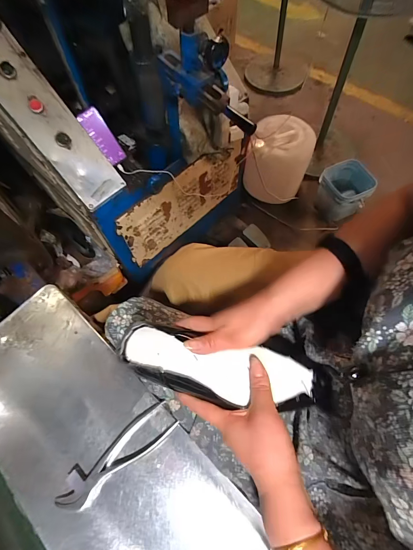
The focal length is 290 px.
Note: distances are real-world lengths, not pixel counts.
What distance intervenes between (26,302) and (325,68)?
248.5 cm

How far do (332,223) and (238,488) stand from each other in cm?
133.9

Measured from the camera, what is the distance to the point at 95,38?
30.30 inches

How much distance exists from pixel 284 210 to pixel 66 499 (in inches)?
56.98

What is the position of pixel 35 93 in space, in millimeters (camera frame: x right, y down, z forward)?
(-415, -441, 711)

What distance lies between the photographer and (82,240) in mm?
1066

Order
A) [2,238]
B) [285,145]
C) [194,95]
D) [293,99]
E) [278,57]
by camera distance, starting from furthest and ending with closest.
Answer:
[278,57], [293,99], [285,145], [2,238], [194,95]

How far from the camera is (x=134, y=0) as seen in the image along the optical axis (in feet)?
1.933

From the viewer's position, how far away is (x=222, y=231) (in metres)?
1.438

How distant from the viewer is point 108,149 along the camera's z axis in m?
0.862

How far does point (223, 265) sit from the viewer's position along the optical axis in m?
0.520

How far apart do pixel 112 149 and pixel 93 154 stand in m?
0.089

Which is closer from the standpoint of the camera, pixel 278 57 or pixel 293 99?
pixel 293 99

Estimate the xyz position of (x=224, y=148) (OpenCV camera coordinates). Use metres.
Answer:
(0.060, -0.423, 0.979)

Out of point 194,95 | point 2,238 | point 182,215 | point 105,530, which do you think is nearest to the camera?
point 105,530

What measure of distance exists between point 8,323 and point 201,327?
14.86 inches

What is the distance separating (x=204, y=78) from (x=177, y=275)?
16.85 inches

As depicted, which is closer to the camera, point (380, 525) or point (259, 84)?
point (380, 525)

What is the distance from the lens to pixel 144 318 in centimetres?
47.7

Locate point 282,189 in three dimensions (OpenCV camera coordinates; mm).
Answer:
(363, -407, 1396)

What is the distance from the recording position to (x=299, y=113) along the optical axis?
1937 millimetres

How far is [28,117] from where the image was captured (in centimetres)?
71.3

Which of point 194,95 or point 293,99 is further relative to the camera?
point 293,99
